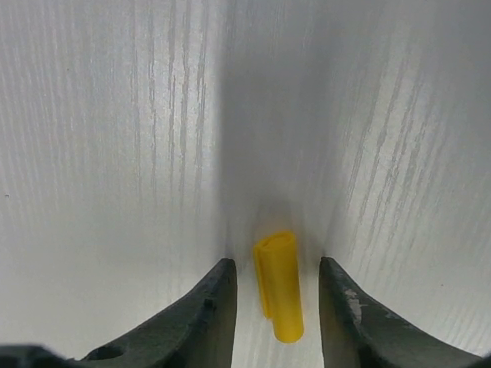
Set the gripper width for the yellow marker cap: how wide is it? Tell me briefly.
Close to 0.014 m.
